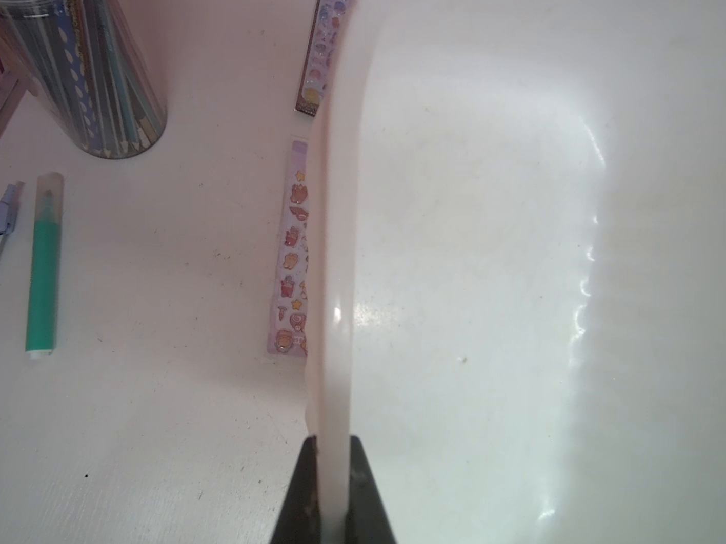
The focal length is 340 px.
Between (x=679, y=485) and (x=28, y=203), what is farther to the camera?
(x=28, y=203)

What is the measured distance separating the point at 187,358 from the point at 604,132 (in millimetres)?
292

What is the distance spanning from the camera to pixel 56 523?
219 millimetres

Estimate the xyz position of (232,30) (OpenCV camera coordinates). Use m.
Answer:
(-0.135, -0.233, 0.338)

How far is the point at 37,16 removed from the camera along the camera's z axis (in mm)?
160

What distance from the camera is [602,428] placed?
0.585 ft

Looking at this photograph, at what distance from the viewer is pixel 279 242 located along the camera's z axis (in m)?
0.306

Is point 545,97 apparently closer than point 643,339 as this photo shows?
Yes

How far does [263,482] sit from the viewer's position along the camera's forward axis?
26.3 cm

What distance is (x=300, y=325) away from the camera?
29.5 centimetres

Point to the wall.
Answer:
(335, 282)

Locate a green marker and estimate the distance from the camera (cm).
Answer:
(45, 260), 24.3 cm

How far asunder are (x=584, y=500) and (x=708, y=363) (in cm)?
7.9

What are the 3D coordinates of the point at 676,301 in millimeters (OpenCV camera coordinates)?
(133, 12, 165)

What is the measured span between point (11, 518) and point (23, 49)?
0.285 metres

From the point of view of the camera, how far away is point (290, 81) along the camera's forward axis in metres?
0.345

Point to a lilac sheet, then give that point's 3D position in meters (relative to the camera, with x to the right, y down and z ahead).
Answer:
(292, 250), at (-0.065, -0.018, 0.308)

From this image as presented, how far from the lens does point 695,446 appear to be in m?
0.163

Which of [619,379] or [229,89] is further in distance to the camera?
[229,89]

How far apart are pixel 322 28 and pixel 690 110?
1.121ft
